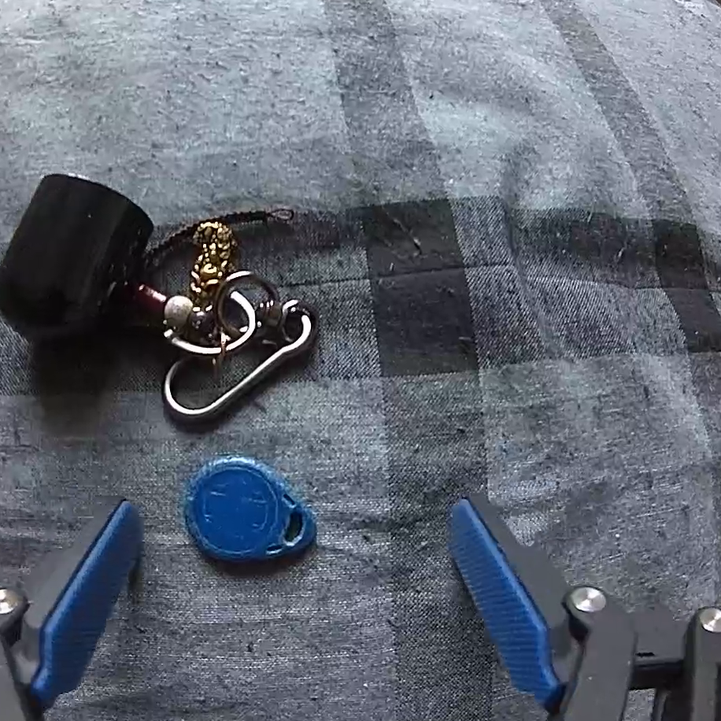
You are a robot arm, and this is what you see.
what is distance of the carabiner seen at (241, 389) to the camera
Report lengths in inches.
5.1 inches
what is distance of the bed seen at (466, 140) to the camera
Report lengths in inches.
5.8 inches
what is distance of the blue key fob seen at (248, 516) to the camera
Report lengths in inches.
4.7 inches
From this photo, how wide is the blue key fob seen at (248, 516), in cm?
3.0 centimeters
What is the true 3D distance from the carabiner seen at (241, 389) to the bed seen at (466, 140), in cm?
11.3 centimeters
